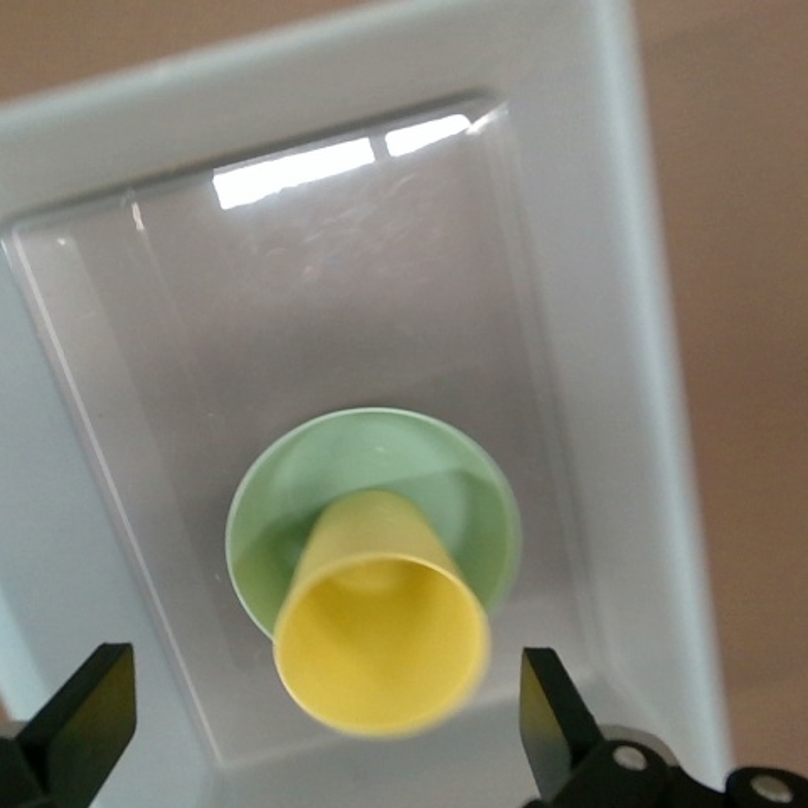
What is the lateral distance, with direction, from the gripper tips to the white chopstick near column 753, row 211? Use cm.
white chopstick not found
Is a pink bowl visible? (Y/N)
N
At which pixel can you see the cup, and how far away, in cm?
column 381, row 637, 27.7cm
